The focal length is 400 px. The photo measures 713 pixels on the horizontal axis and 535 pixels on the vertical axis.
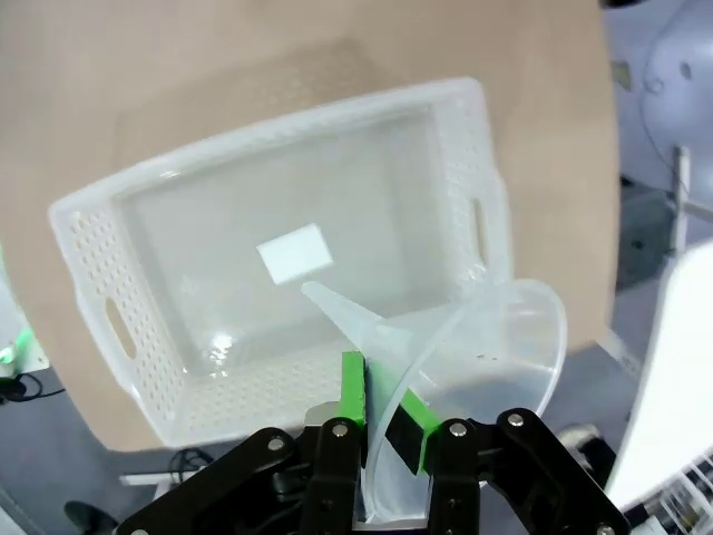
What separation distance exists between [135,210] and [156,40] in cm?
13.6

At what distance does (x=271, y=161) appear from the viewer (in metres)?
0.291

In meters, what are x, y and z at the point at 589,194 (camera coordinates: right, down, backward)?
(0.222, -0.076, -0.338)

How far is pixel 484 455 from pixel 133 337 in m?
0.277

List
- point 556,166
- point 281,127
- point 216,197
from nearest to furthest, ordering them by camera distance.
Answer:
point 281,127 → point 216,197 → point 556,166

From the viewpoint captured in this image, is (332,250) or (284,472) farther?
(332,250)

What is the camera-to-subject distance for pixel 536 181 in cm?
32.5

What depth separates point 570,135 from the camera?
31.3cm

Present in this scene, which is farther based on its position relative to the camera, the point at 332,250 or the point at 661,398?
the point at 661,398

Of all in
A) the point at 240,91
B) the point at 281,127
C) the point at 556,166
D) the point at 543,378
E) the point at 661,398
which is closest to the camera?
the point at 543,378

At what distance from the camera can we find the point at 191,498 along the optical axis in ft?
0.251

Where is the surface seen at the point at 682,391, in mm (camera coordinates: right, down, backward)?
(543, 198, -499)

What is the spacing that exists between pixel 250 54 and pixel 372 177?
0.441 ft

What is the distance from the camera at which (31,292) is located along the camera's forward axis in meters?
0.295

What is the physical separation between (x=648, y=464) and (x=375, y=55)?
2.667 feet

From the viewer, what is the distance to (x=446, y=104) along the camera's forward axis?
29.2 cm

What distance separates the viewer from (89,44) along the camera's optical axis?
9.11 inches

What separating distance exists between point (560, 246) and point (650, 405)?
0.376 m

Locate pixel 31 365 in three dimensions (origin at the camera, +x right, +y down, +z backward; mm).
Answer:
(-487, 136, -446)

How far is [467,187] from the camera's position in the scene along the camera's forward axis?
0.889 ft

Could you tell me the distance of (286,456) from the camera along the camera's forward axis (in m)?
0.093

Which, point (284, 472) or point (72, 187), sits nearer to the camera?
point (284, 472)

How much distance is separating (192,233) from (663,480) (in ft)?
3.283
